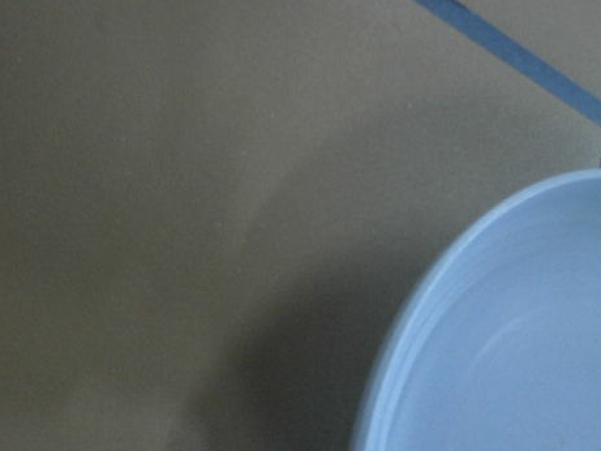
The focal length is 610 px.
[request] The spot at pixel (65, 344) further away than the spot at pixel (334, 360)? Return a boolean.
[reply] false
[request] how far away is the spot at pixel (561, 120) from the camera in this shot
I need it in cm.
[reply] 23.4 cm
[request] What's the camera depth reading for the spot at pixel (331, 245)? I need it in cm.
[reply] 19.5 cm
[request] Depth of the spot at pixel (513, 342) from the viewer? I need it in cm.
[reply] 20.6 cm
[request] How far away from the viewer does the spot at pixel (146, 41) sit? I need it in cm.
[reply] 16.9 cm
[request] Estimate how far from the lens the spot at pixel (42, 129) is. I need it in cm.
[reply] 15.9 cm
